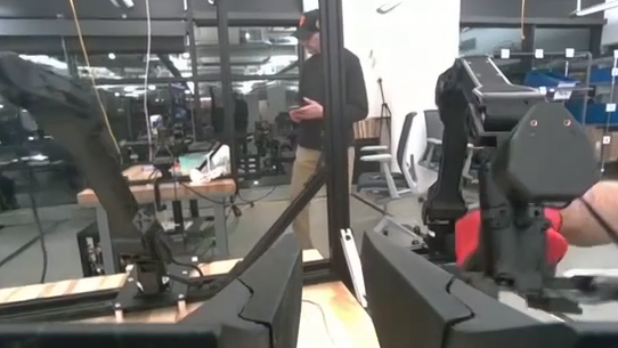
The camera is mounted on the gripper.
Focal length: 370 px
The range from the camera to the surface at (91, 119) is 20.1 in.
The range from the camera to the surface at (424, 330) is 2.6 in.
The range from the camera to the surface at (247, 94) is 144.0 in.
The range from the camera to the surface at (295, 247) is 3.7 in.
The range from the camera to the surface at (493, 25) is 163.0 in.
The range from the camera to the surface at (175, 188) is 69.4 in.
